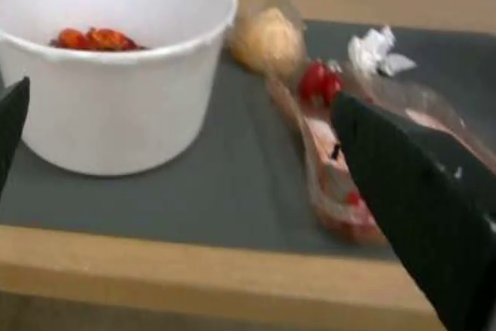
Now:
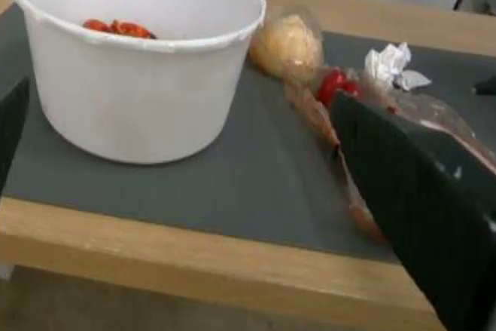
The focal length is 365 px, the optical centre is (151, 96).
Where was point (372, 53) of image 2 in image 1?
[354, 40]
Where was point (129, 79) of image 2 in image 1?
[94, 94]
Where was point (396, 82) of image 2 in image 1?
[380, 69]
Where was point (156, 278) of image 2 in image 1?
[129, 294]
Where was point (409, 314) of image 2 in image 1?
[385, 312]
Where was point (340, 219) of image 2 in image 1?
[317, 217]
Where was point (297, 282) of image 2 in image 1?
[270, 288]
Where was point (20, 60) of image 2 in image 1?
out of view
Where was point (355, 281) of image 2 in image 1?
[330, 283]
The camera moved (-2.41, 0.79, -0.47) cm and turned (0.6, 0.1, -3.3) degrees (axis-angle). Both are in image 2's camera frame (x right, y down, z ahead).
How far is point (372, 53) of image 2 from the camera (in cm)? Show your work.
In image 1: (354, 40)
Lens distortion: small, but non-square pixels can throw off triangulation
Estimated depth ~ 44.4 cm
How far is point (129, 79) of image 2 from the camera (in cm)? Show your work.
In image 1: (94, 94)
Lens distortion: small
Without the rotation = (94, 94) rotated by (-0.6, -0.1, 3.3) degrees = (93, 95)
Shift in x = 93 - 129 = -36 px
Pixels from centre = 93 - 151 = -58 px
Depth = (focal length * move right - pixels from centre * move ahead) / shift = (365 * (-2.41) - (-58) * (-0.47)) / (-36) = (-879.65 - 27.26) / (-36) = -906.91 / (-36) = 25.2 cm
